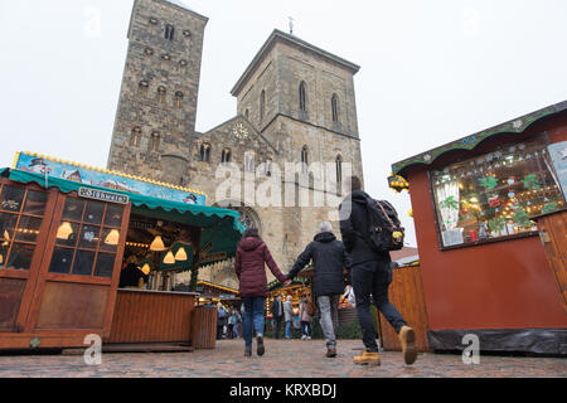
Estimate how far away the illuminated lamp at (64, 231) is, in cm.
525.4
